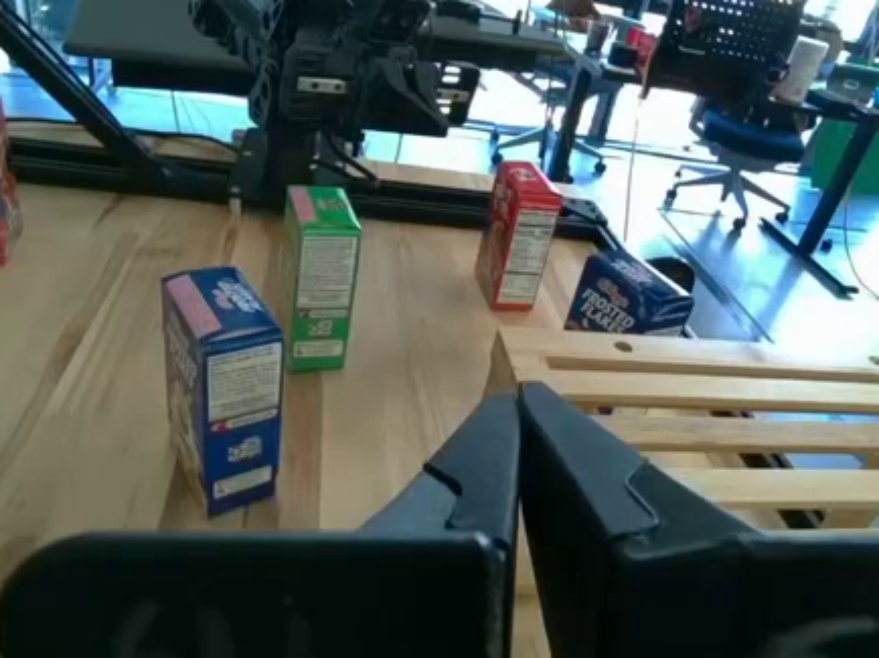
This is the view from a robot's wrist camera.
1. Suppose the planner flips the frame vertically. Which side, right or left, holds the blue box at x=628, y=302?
right
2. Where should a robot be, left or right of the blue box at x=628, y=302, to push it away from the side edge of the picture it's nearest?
right
